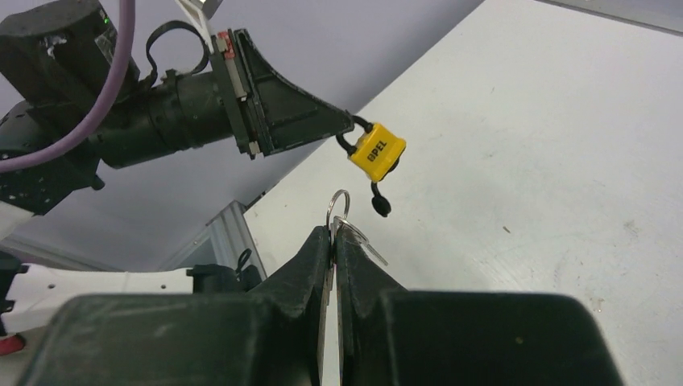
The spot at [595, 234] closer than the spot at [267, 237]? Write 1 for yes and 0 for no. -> 1
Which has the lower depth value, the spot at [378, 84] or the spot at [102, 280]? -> Looks like the spot at [102, 280].
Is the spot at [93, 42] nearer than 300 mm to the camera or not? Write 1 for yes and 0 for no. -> 1
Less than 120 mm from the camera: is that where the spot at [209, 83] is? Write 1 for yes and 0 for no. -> 0
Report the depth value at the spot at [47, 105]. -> It's 235 mm away.
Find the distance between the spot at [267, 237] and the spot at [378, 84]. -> About 404 mm, straight-line.
